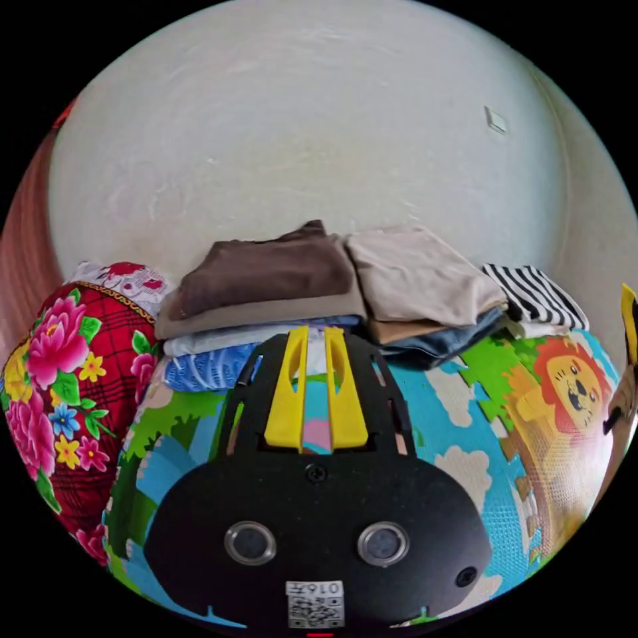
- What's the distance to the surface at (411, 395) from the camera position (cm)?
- The depth is 35.3 cm.
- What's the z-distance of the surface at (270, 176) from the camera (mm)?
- Estimated at 502 mm.
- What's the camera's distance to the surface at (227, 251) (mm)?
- 526 mm from the camera.
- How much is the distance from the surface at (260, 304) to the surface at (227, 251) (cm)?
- About 29.9 cm apart.
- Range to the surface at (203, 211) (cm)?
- Estimated at 53.2 cm.
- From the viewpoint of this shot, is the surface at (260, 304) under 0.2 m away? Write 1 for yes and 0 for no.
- 0
